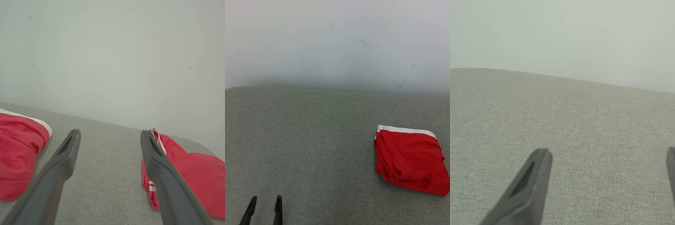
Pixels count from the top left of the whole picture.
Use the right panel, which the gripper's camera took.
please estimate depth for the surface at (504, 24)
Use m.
0.661 m

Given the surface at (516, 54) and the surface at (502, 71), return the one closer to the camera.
the surface at (502, 71)

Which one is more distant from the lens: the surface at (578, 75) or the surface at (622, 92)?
the surface at (578, 75)

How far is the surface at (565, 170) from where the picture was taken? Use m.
0.266 m

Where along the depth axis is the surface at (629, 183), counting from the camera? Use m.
0.252 m

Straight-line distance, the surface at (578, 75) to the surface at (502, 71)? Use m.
0.215 m

